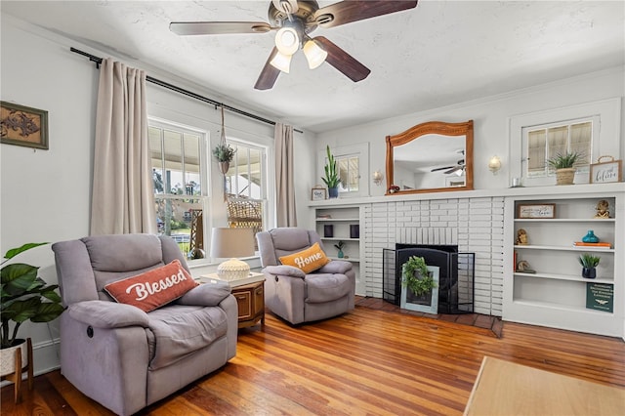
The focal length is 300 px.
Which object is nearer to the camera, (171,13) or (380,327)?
(171,13)

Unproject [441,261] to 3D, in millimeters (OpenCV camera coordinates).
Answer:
(1596, 656, 3691)

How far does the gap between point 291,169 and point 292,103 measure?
101 centimetres

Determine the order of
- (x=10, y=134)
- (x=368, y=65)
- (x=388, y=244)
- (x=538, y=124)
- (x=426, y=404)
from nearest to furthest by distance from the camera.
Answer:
(x=426, y=404) → (x=10, y=134) → (x=368, y=65) → (x=538, y=124) → (x=388, y=244)

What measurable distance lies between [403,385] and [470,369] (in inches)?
23.2

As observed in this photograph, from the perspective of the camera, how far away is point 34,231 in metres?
2.19

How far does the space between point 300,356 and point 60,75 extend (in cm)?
293

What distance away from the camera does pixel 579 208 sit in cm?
315

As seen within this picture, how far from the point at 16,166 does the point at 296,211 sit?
3118 mm

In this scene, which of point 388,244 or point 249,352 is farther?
point 388,244

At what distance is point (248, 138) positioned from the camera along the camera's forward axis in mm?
3945

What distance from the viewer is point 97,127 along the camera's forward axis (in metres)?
2.48

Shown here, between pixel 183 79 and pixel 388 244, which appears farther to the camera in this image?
pixel 388 244

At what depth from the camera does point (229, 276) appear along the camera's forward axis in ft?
9.27

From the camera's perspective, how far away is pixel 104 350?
1678mm

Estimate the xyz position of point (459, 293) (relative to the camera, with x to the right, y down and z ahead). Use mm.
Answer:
(1783, 1037, 3631)

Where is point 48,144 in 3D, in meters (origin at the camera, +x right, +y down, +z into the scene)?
(-2.00, -0.49, 2.27)

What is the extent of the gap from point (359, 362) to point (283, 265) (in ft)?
4.74

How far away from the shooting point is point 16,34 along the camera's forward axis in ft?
7.00

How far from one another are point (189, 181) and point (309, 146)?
7.22 feet

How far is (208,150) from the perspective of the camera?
136 inches

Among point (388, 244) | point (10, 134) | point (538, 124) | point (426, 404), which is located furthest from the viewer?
point (388, 244)

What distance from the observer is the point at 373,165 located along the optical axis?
4.54 m
